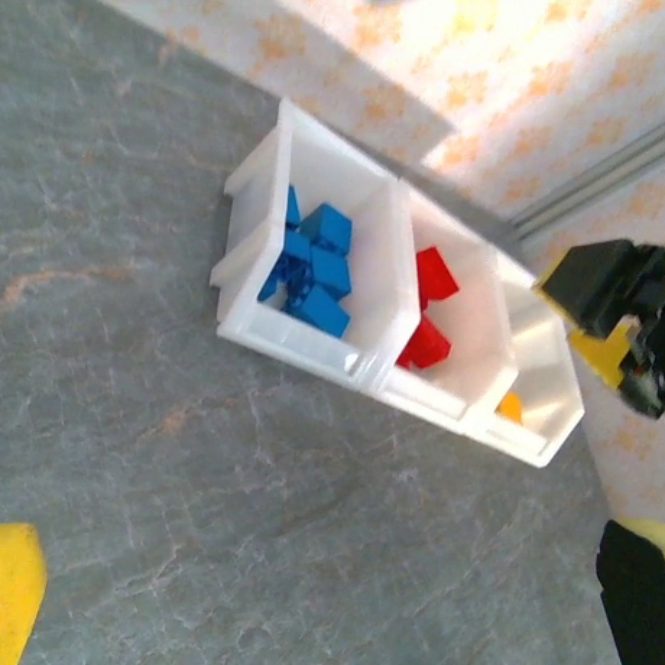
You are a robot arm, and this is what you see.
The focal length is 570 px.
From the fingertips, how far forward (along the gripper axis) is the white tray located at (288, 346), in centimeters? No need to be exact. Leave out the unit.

27

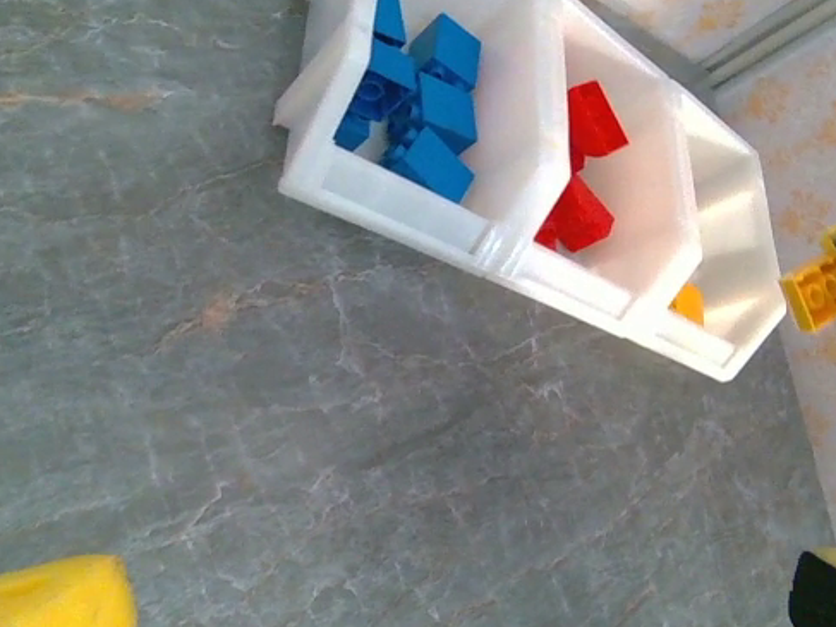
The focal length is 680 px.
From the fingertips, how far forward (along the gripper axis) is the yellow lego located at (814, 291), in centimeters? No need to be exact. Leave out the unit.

29

